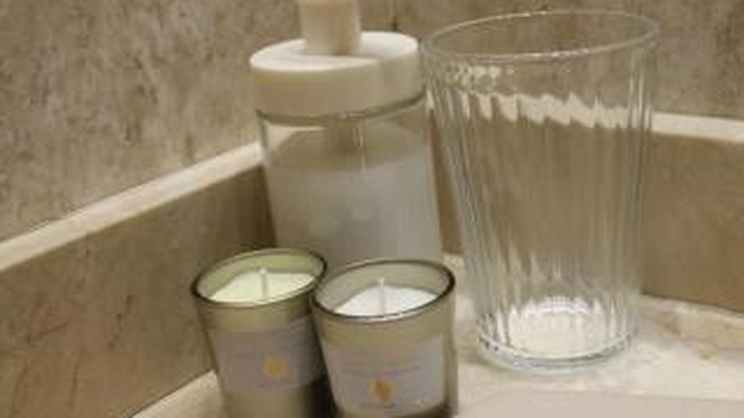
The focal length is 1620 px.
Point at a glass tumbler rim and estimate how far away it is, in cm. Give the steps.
Position in the image: (540, 56)
Opposite edges: (421, 45), (659, 29)
Span in the image = sqrt((659 - 421)^2 + (45 - 29)^2) = 239 px
Actual span ≈ 9.0 cm
Depth = focal length * actual span / span in the image = 1620 * 9.0 / 239 = 61.0 cm
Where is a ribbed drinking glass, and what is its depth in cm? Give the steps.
Position in the image: (545, 177)
Opposite edges: (535, 15), (559, 363)
Span in the image = sqrt((559 - 535)^2 + (363 - 15)^2) = 349 px
Actual span ≈ 13.8 cm
Depth = focal length * actual span / span in the image = 1620 * 13.8 / 349 = 64.1 cm
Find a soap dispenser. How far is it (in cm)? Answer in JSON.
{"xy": [347, 101], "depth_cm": 60.2}
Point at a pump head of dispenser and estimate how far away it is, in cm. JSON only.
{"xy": [335, 19], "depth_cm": 60.8}
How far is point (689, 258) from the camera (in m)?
0.656
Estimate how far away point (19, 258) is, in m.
0.574
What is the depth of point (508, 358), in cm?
64.4
